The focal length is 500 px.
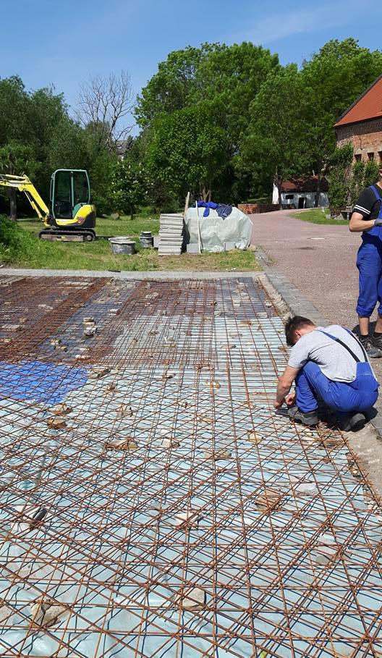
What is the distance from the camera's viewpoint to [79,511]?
7.57 feet

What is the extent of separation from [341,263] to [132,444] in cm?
769

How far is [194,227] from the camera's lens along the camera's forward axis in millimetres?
11984

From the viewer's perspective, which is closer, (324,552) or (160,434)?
(324,552)

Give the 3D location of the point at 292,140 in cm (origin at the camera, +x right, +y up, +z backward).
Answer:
(685, 1267, -3347)

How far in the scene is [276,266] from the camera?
30.8 feet

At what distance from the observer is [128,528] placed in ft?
7.15

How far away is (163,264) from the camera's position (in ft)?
33.7

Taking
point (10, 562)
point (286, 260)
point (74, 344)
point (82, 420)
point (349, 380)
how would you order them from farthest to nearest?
point (286, 260) → point (74, 344) → point (82, 420) → point (349, 380) → point (10, 562)

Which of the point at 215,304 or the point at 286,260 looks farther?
the point at 286,260

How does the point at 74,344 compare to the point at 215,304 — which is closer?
the point at 74,344

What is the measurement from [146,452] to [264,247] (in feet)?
35.0

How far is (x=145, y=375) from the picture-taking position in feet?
13.1

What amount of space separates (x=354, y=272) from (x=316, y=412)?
595 centimetres

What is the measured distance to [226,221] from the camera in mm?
12078

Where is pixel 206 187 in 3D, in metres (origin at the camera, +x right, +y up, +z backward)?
(1.11, 10.13, -35.50)

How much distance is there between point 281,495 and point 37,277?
658cm

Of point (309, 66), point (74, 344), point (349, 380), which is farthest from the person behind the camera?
point (309, 66)

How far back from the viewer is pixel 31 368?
13.5ft

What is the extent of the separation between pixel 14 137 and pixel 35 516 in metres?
27.6

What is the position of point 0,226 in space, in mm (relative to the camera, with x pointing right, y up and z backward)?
(-4058, 2171, -10578)

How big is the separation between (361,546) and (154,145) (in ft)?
91.8

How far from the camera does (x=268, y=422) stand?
125 inches
